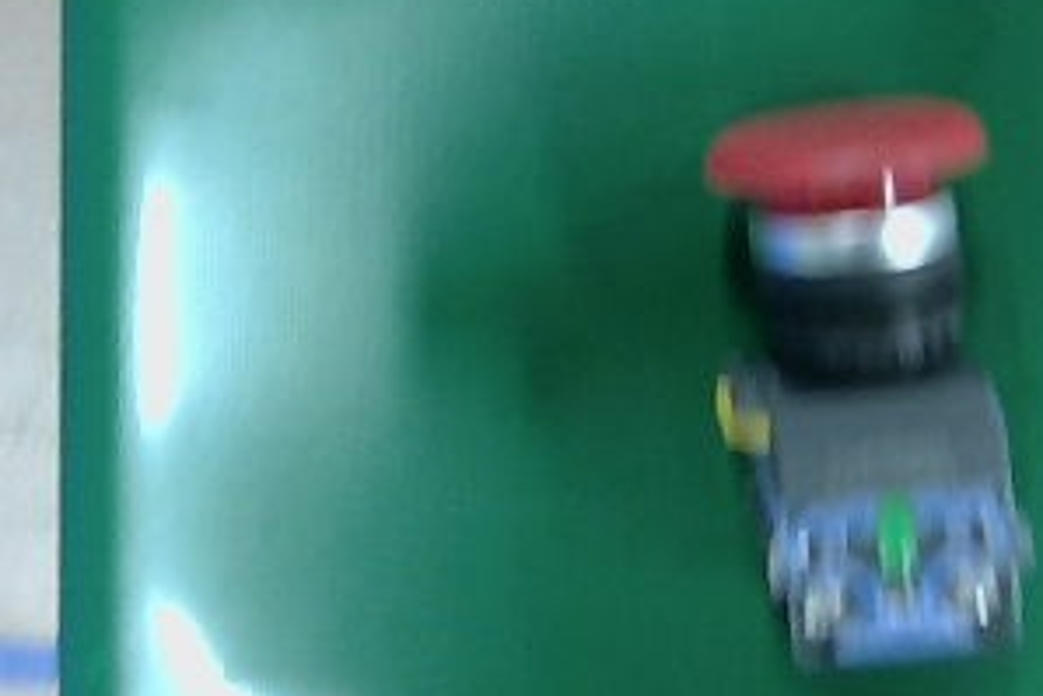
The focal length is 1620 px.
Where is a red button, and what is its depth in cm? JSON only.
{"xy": [876, 152], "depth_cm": 24.0}
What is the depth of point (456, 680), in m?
0.26
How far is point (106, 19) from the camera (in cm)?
24.8
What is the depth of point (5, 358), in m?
0.33
